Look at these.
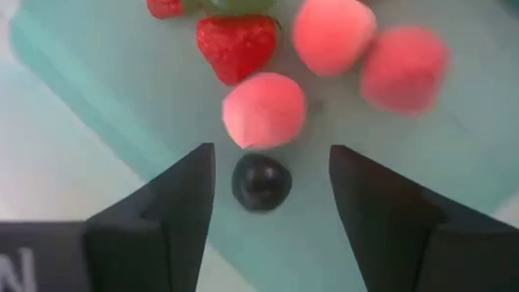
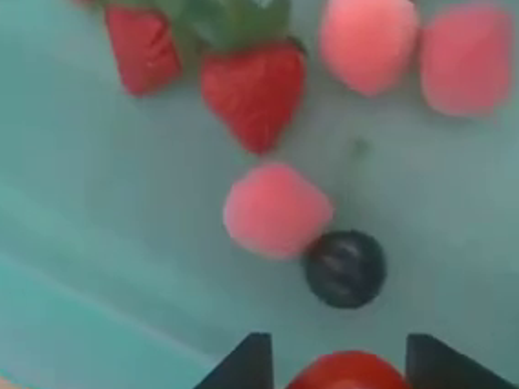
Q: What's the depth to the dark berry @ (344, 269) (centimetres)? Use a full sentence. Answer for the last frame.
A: The dark berry @ (344, 269) has a depth from the camera of 18 centimeters.
